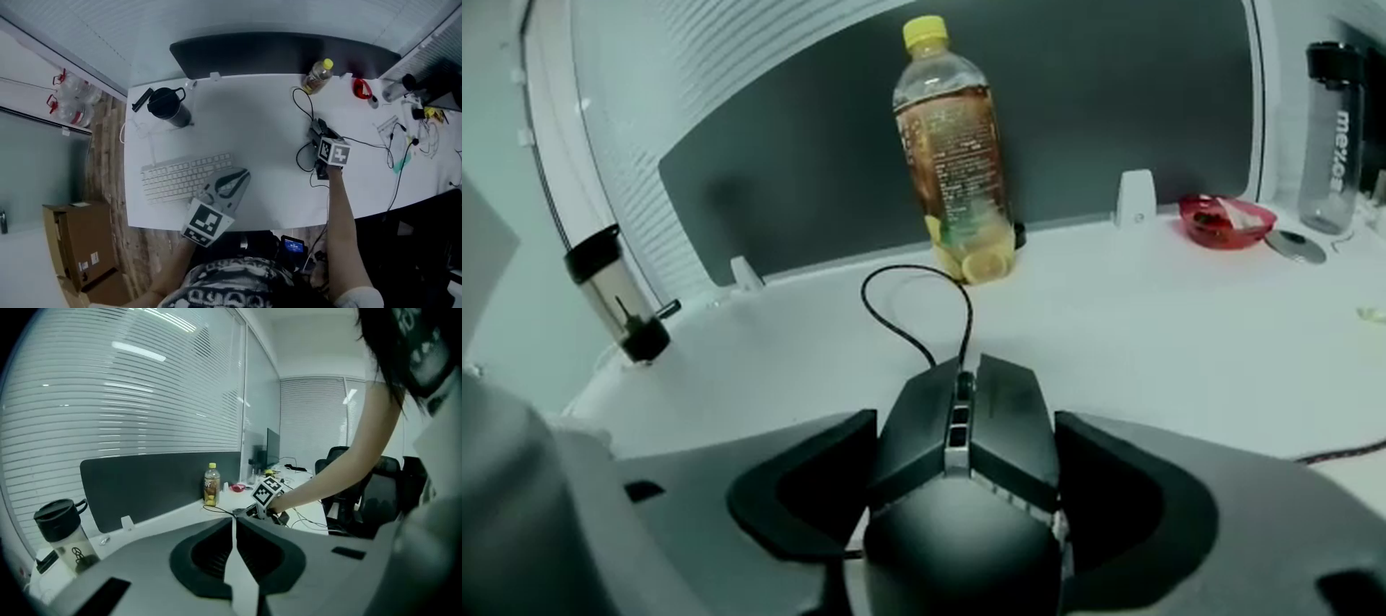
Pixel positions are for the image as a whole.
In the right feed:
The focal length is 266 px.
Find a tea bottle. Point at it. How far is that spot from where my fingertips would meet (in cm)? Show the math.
Where the fingertips would meet: at (945, 407), depth ≈ 10.7 cm
Tea bottle: at (955, 156), depth ≈ 16.9 cm
Ahead = object depth - fingertip depth = 16.9 - 10.7 = 6.2 cm
Right of the fingertips ≈ 0.2 cm
Down from the fingertips ≈ -13.6 cm
Distance = √(ahead² + right² + down²) = √(6.2² + 0.2² + (-13.6)²) = 14.9 cm
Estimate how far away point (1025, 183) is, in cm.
25.7
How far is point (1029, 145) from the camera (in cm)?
23.5
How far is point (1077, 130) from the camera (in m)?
0.222
